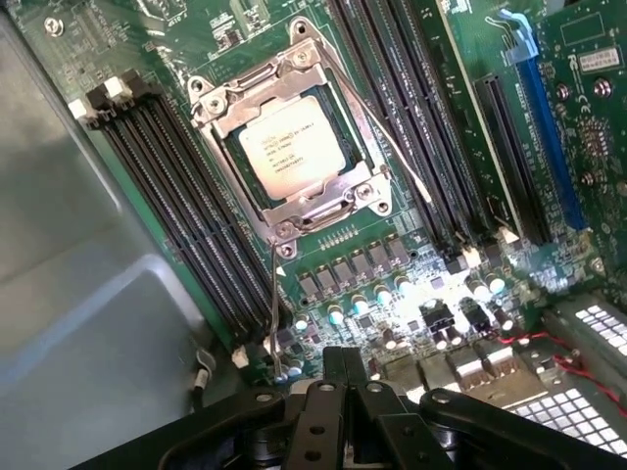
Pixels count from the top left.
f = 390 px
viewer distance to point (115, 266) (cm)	17.8
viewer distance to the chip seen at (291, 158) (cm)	18.9
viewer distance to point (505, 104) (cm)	17.7
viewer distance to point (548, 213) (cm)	20.4
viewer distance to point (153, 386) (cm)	17.0
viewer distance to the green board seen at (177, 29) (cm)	18.0
